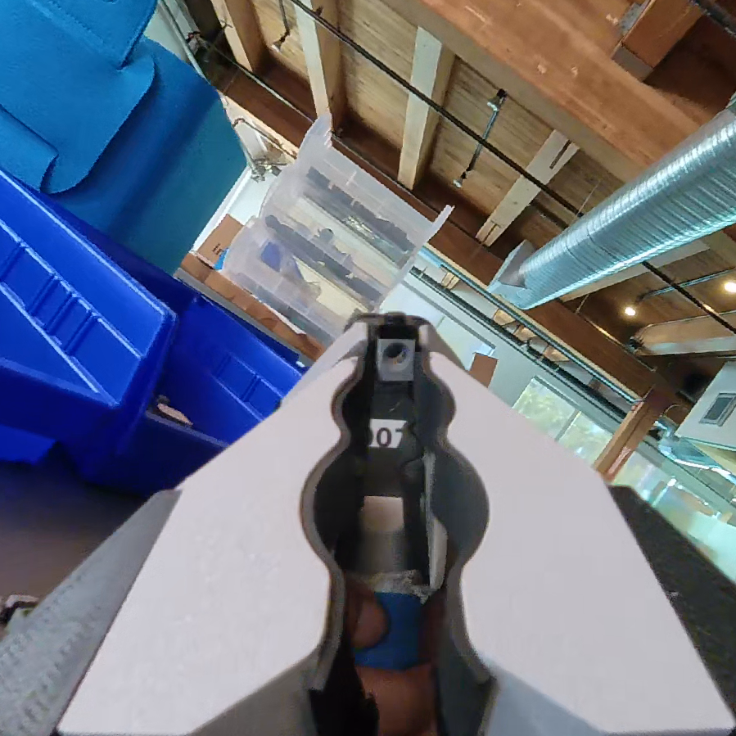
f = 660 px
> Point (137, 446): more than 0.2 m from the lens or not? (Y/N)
Y
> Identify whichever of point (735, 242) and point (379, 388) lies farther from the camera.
point (735, 242)
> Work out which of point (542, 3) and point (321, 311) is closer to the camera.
point (321, 311)
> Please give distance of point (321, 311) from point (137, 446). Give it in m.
1.46
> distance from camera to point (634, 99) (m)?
3.79
